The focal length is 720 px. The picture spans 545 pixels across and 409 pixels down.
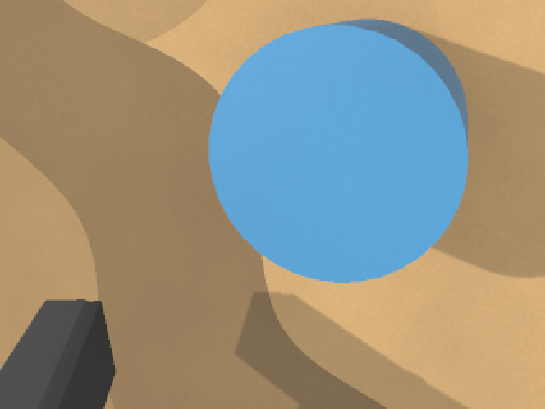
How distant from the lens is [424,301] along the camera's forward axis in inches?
5.37

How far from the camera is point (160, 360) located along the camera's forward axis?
6.10 inches

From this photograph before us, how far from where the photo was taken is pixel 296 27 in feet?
0.422

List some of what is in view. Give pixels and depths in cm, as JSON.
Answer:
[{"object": "cylinder", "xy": [342, 148], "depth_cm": 9.8}]

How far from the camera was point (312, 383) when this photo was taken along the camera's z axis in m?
0.147
